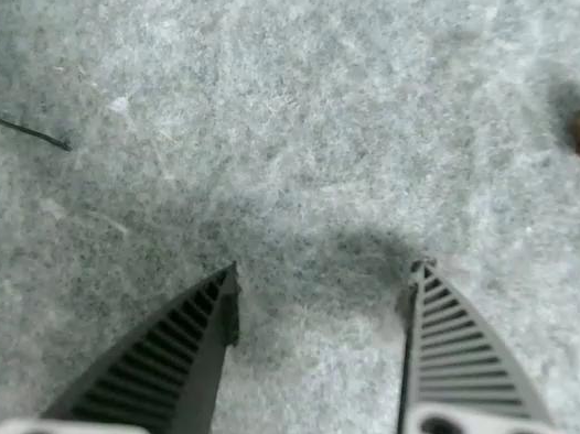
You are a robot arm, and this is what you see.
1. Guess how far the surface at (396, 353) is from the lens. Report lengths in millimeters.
142
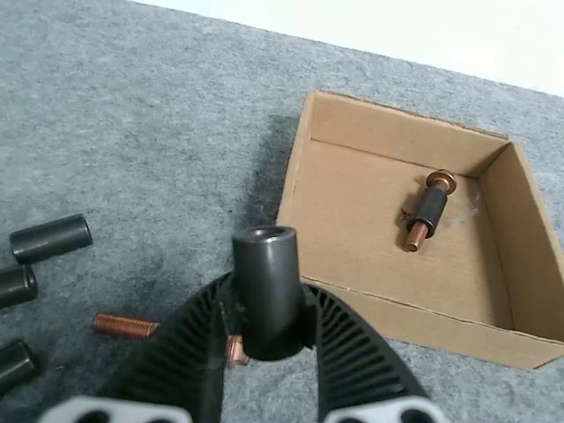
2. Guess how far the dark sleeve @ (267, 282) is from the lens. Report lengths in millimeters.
108
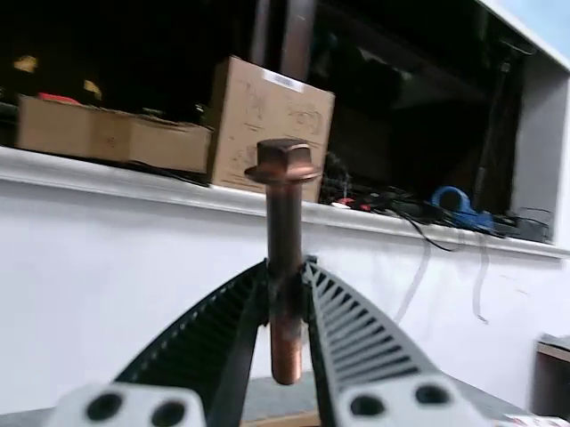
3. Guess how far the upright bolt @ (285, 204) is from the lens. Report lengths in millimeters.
118
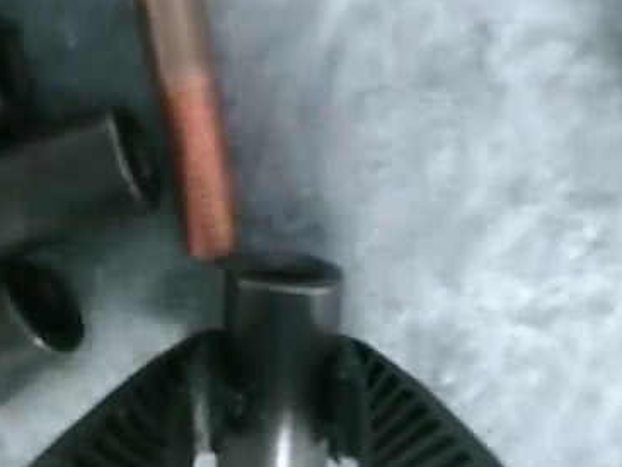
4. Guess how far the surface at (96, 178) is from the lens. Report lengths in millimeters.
109
